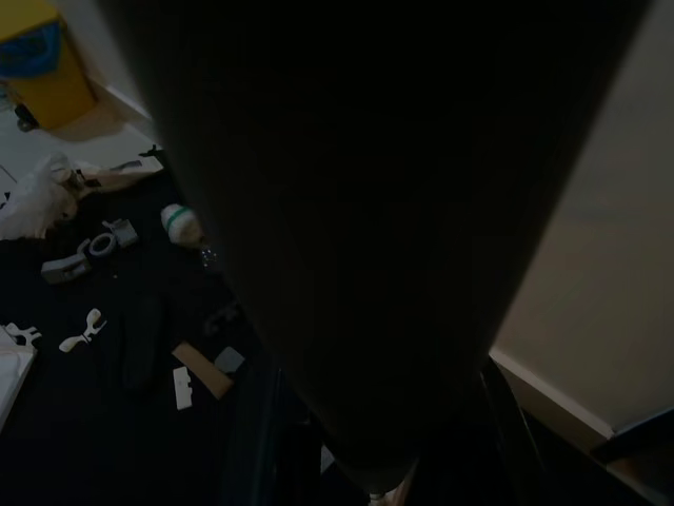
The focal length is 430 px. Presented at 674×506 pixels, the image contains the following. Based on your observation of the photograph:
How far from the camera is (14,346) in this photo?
0.62 metres

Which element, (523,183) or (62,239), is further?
(62,239)

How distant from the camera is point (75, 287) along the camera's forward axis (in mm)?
680

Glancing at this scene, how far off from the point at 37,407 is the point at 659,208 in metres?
0.74

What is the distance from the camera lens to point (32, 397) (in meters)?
0.58

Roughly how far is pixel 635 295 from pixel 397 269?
16.07 inches

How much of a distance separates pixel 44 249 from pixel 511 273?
84.1cm

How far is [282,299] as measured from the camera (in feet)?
0.18

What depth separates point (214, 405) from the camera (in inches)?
22.27

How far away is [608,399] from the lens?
0.47 meters

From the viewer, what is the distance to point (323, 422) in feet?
0.22

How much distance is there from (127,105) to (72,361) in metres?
0.56

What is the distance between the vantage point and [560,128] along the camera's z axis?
0.04 meters

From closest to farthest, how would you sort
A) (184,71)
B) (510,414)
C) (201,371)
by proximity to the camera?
(184,71) → (510,414) → (201,371)

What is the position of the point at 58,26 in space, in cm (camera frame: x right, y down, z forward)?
(-57.6, -46.5, 85.3)

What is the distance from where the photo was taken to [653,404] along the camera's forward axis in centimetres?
43.0

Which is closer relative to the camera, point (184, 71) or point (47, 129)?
point (184, 71)

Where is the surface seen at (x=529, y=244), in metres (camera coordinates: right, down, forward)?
(0.023, -0.001, 0.051)

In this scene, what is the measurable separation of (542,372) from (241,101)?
563mm

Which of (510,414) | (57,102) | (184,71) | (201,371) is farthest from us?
(57,102)

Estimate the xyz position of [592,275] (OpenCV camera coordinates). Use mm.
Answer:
(231, 20, 381)

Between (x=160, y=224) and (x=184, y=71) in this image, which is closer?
(x=184, y=71)

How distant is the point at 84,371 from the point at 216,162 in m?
0.68
